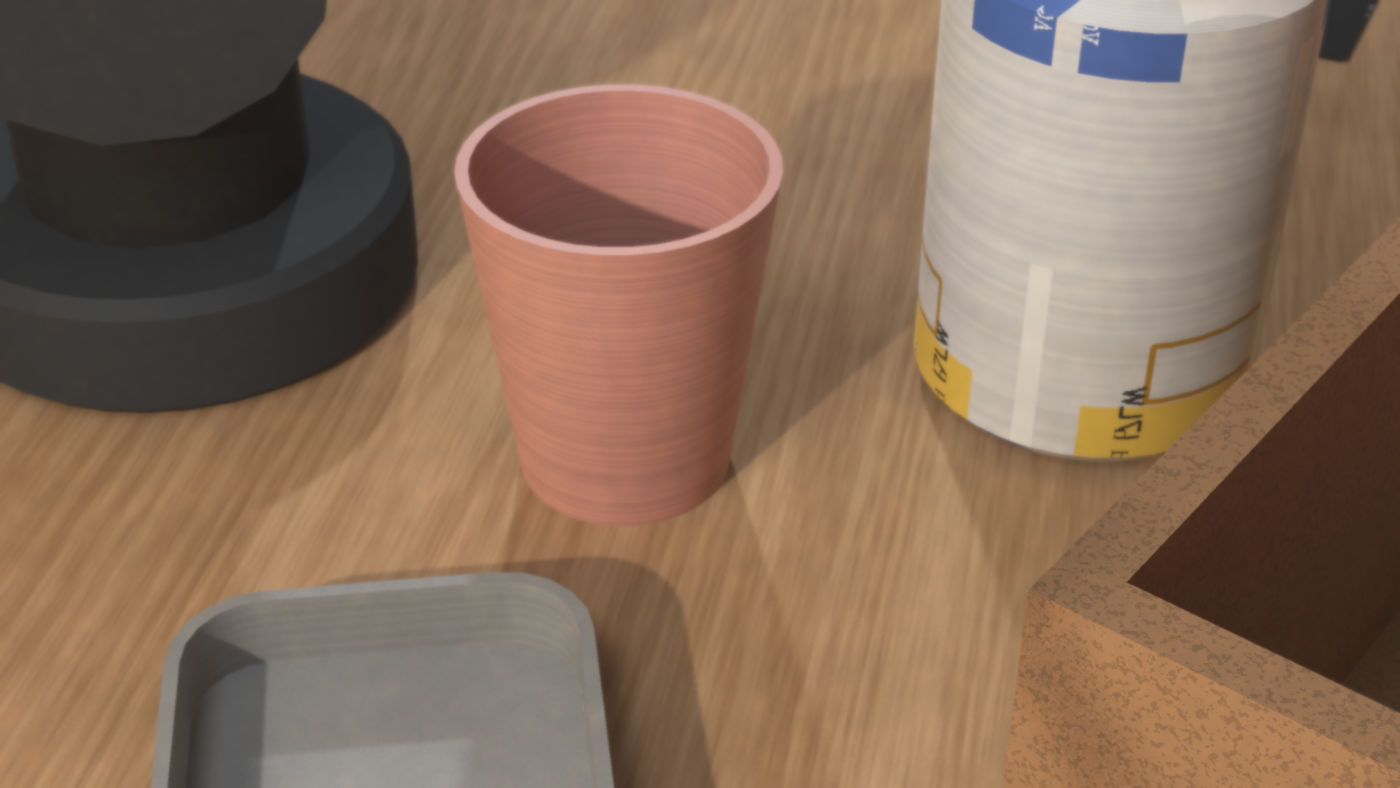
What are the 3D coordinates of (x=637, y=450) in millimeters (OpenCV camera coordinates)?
(-14, 13, 492)

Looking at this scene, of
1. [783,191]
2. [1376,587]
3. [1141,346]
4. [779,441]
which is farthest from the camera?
[783,191]

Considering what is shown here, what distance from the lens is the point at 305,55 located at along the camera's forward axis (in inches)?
27.34

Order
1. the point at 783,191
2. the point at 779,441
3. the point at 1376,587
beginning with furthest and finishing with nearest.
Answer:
the point at 783,191 → the point at 779,441 → the point at 1376,587

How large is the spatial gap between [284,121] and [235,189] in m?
0.022

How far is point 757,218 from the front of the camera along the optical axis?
46.4cm

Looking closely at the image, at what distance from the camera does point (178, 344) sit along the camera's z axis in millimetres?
527

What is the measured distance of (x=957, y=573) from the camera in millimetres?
497

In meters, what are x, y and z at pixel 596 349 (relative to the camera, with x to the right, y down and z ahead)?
(-0.023, -0.010, 0.469)

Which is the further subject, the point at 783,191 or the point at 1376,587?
the point at 783,191

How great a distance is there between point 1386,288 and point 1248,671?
0.105 metres

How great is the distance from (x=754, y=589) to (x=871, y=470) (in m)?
0.052

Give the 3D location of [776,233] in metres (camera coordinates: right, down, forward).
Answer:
(0.022, -0.046, 0.612)

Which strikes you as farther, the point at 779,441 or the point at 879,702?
the point at 779,441

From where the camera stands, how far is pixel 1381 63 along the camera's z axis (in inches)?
27.31

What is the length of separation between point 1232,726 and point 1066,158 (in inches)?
7.84

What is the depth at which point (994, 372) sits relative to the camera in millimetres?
519

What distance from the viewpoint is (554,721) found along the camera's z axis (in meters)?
0.454

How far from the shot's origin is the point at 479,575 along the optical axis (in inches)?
18.28

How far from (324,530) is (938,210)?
0.543 feet

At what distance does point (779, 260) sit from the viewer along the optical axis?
601mm

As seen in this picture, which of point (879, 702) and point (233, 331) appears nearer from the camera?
point (879, 702)

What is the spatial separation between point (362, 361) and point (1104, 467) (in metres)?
0.193
